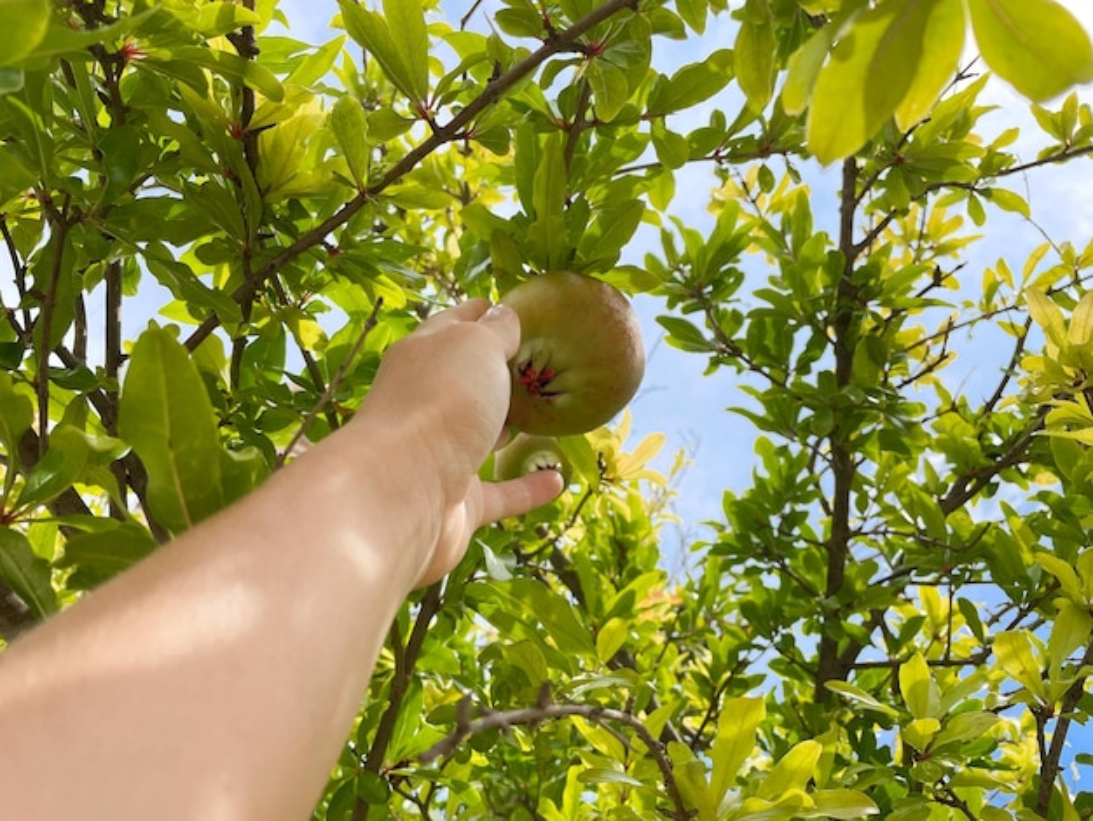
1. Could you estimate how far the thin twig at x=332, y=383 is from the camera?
Around 57.4 cm
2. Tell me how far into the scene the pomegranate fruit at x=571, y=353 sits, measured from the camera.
Around 65.5 cm
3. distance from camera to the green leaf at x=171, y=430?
Around 49.3 cm
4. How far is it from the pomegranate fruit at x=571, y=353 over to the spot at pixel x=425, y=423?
Around 13.1 cm
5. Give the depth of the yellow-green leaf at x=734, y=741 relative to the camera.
Around 69.1 cm
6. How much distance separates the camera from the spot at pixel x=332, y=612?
Around 44.5 cm
